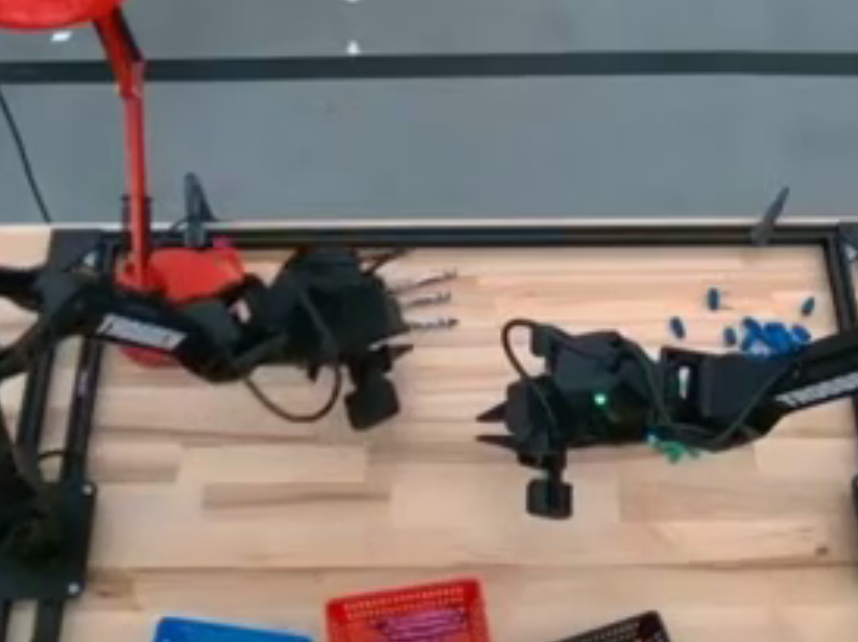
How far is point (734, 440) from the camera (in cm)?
83.3
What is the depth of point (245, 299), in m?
0.929
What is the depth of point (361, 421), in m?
1.022
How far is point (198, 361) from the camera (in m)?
0.880
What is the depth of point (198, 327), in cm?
86.6
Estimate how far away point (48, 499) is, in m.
0.918
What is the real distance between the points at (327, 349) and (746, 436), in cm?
40.7
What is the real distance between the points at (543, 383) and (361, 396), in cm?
21.8
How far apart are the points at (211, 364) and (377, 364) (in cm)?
19.7
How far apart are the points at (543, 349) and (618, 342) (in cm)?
13.2
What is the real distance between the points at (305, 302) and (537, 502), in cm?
28.0
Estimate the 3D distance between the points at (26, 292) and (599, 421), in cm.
48.6
